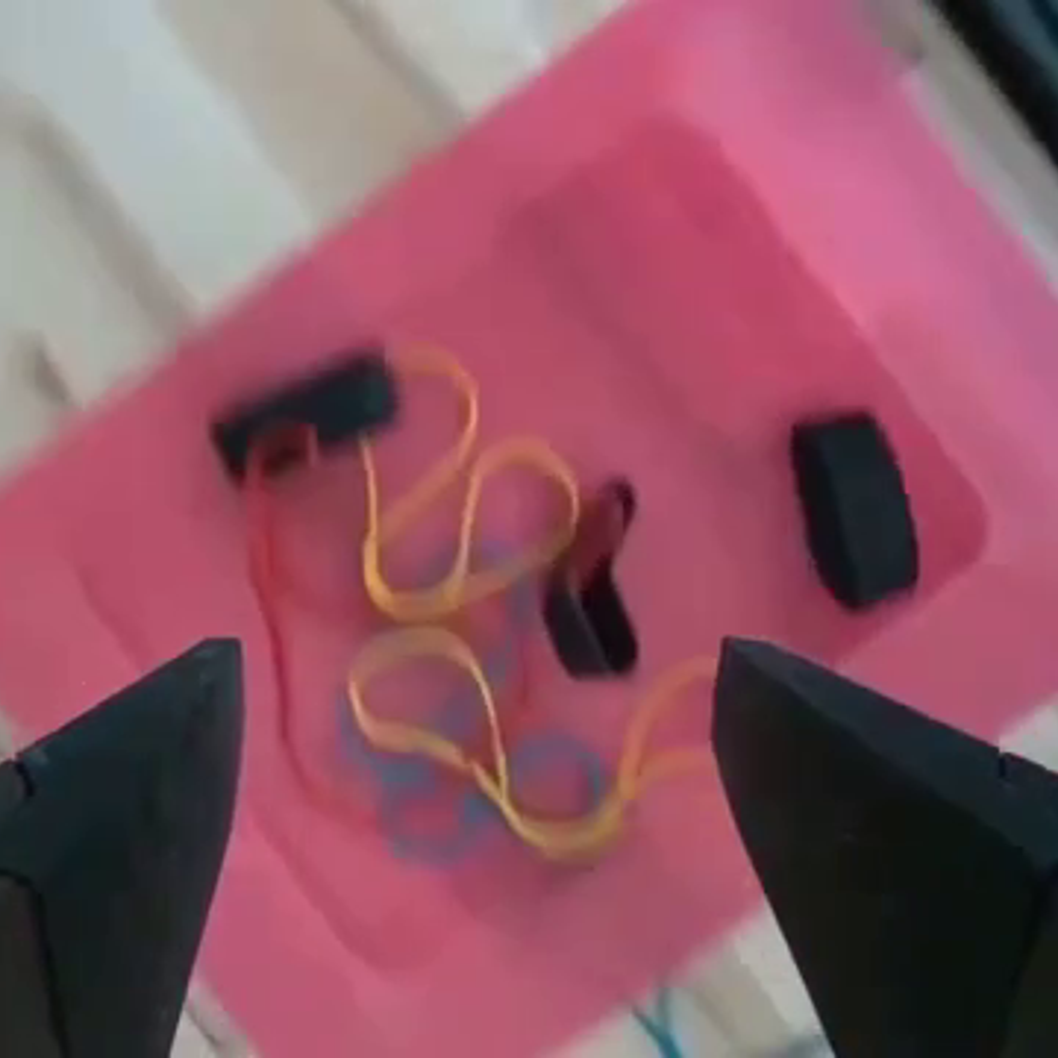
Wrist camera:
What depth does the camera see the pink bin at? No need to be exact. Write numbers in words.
twenty-nine centimetres
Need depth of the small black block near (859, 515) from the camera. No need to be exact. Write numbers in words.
twenty-seven centimetres
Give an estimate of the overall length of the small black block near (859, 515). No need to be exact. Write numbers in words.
five centimetres
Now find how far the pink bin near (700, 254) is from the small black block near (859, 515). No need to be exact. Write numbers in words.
nine centimetres
